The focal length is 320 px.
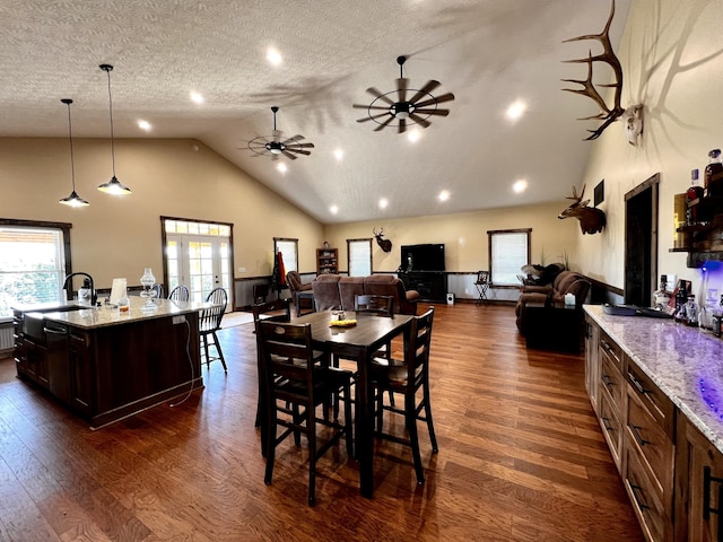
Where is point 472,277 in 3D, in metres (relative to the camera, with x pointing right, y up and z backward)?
(3.20, -0.18, -9.27)

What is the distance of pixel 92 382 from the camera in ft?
8.89

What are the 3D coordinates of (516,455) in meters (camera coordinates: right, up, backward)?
(1.08, -1.28, -2.24)

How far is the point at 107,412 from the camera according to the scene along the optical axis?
2.78 metres

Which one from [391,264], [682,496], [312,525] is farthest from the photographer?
[391,264]

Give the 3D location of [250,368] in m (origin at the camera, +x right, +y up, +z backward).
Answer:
(-1.42, -1.25, -4.12)

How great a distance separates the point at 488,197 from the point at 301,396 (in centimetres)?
774

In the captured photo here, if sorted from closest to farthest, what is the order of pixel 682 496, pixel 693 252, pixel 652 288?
pixel 682 496
pixel 693 252
pixel 652 288

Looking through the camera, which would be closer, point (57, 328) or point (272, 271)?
point (57, 328)

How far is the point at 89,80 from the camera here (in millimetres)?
3529

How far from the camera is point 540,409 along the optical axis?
2891 millimetres

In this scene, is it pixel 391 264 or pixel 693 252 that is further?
pixel 391 264

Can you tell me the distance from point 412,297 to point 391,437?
4.32 metres

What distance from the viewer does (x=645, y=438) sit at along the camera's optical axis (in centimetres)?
146

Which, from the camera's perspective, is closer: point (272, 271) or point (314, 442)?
point (314, 442)

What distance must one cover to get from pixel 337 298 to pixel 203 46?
452 cm

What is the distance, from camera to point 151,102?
447 centimetres

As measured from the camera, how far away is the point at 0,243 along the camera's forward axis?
4723 millimetres

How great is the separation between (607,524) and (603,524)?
0.02 metres

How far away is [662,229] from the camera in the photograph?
274cm

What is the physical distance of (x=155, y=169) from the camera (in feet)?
21.2

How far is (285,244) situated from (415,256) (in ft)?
13.0

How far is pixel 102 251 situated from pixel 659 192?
7812 millimetres
